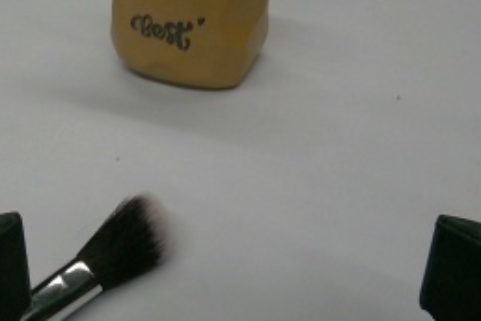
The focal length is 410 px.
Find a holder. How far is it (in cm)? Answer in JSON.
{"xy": [194, 32], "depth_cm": 18.7}
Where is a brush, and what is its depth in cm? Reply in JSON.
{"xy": [103, 262], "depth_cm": 13.5}
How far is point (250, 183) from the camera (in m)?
0.170
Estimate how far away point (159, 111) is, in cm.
20.6
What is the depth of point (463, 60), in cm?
22.6
